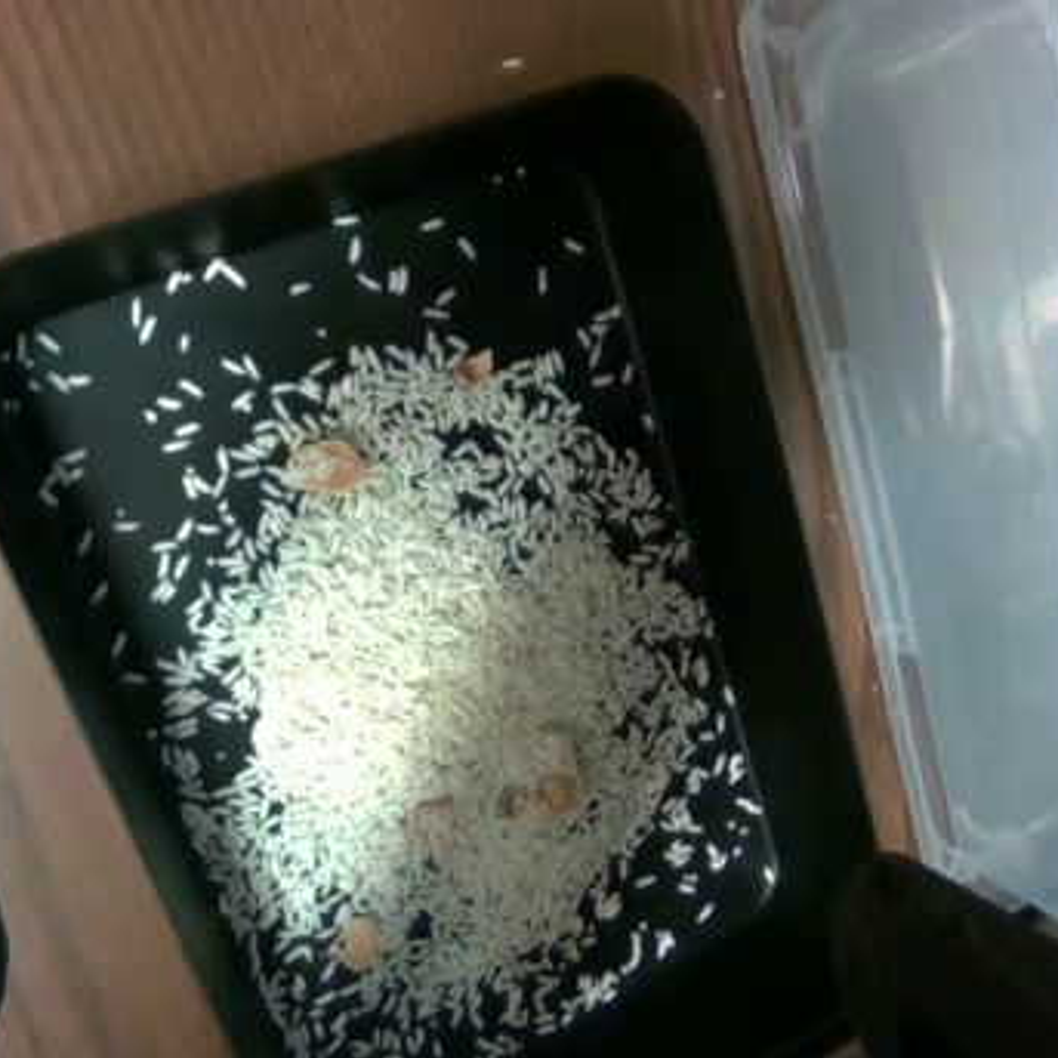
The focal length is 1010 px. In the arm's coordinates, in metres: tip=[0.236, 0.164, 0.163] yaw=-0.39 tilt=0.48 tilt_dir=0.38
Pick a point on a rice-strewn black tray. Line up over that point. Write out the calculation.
Rice-strewn black tray: at (566, 183)
Spot straight below the gripper: (172, 600)
Gap right in the picture ~ 0.108 m
Gap up in the picture ~ 0.113 m
Picture right, in the arm's axes = (cos(yaw), sin(yaw)) = (cos(-0.39), sin(-0.39)) = (0.925, -0.380)
Picture up, in the arm's axes = (-sin(yaw), cos(yaw)) = (0.380, 0.925)
Move = gap right * picture right + gap up * picture up = 0.108 * (0.925, -0.380) + 0.113 * (0.380, 0.925) = (0.143, 0.063) m
Target = tip + move = (0.236, 0.164) + (0.143, 0.063) = (0.379, 0.227) m
Length of the move = sqrt(0.143**2 + 0.063**2) = 0.156 m
Already lined up (within 0.02 m)? 0.156 >= 0.02, so no
